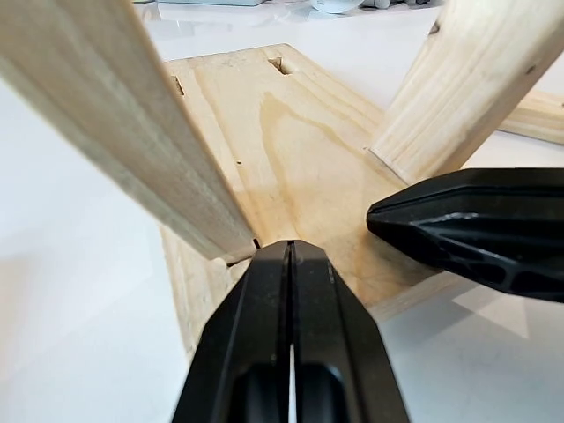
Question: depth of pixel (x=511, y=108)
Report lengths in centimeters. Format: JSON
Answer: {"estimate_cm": 10.1}

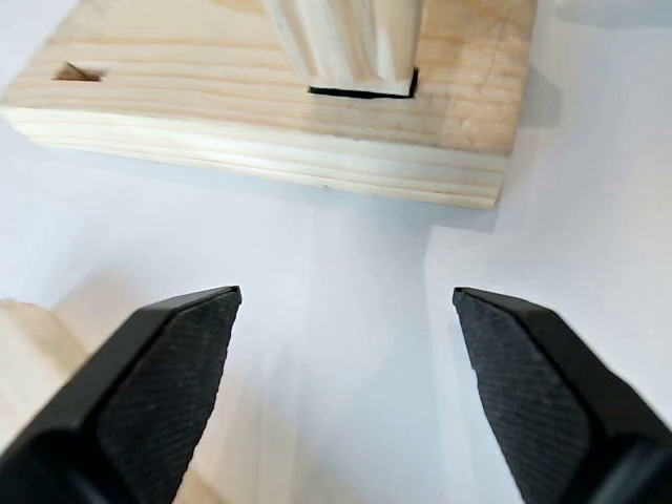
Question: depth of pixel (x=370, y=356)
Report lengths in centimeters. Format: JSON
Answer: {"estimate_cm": 11.2}

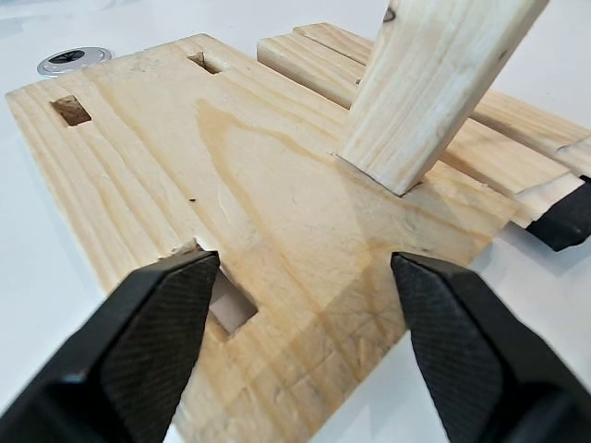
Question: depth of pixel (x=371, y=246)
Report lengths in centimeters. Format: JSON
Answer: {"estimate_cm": 10.3}

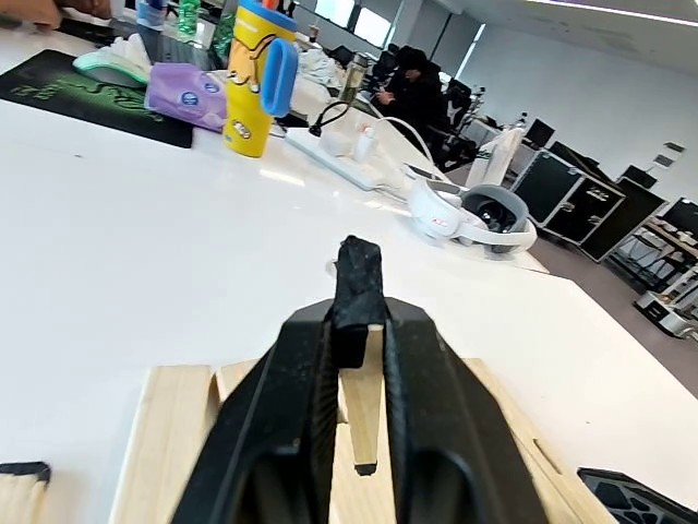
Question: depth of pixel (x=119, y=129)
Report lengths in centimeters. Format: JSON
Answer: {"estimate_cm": 46.0}

